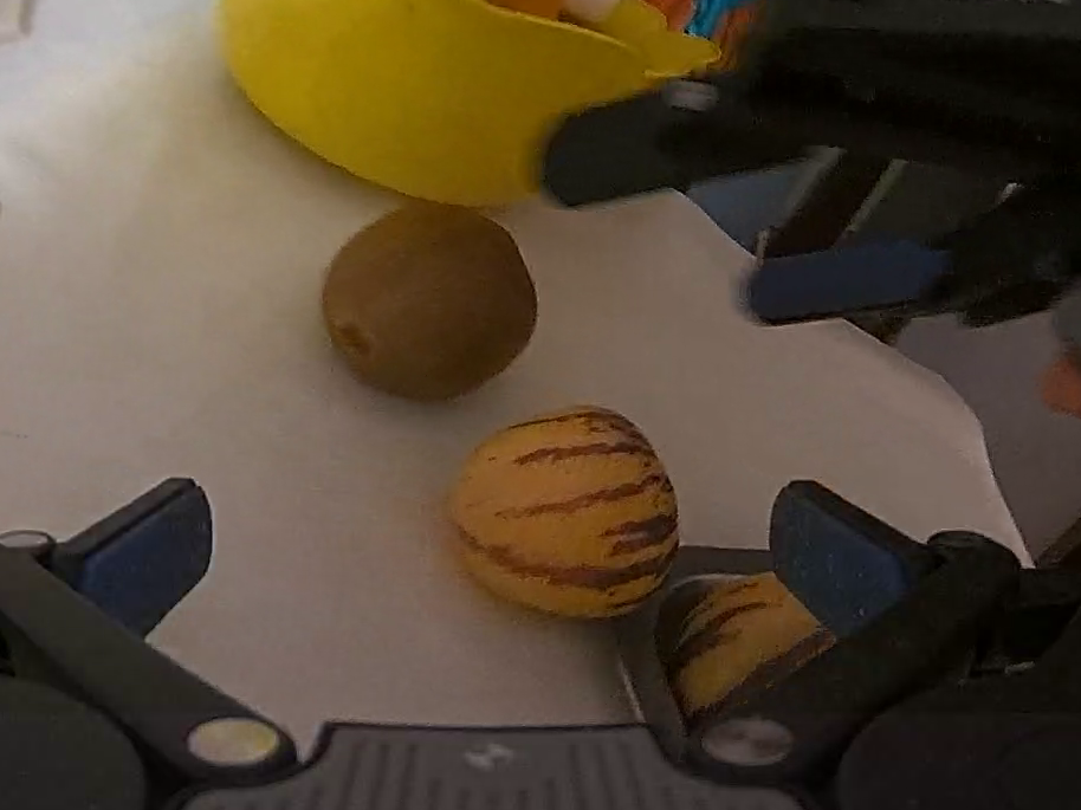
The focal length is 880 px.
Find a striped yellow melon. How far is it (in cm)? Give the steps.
Pixel: (565, 513)
Opposite edges: (457, 549), (674, 491)
Size in pixels = √((674 − 457)² + (549 − 491)²) = 225 px
Actual size ≈ 5.0 cm
Distance = focal length × actual size ÷ size in pixels = 880 × 5.0 ÷ 225 = 19.6 cm
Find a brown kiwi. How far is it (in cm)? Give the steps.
Pixel: (431, 302)
Opposite edges: (341, 357), (518, 247)
Size in pixels = √((518 − 341)² + (357 − 247)²) = 208 px
Actual size ≈ 5.8 cm
Distance = focal length × actual size ÷ size in pixels = 880 × 5.8 ÷ 208 = 24.5 cm
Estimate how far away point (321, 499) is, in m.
0.200
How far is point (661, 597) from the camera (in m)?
0.209
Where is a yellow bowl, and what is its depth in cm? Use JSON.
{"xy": [399, 94], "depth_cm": 28.2}
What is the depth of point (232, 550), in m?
0.176
